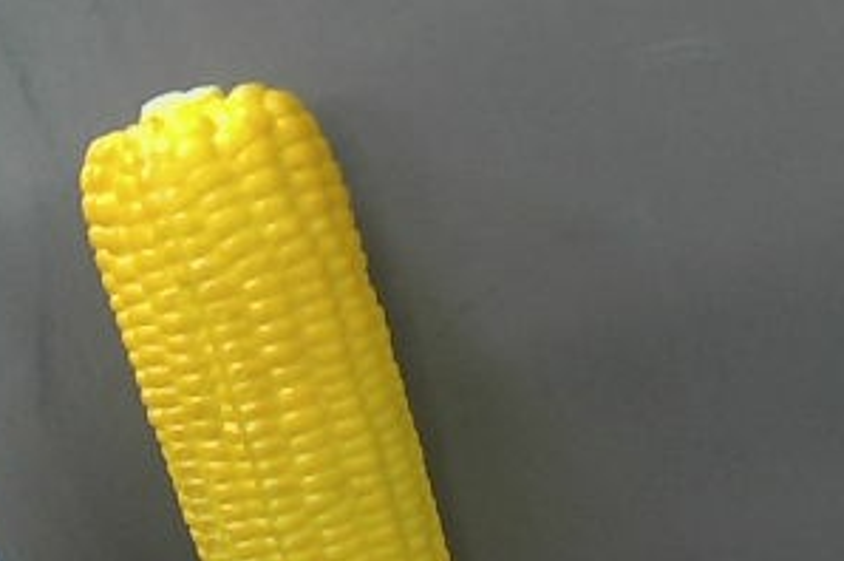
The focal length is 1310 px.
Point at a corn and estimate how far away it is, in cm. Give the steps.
Position in the image: (216, 211)
Opposite edges: (201, 557), (426, 482)
Span in the image = √((426 - 201)² + (557 - 482)²) = 237 px
True span ≈ 4.6 cm
Depth = focal length × true span / span in the image = 1310 × 4.6 / 237 = 25.4 cm
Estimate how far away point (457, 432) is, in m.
0.29
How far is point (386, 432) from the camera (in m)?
0.25
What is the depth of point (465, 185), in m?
0.28
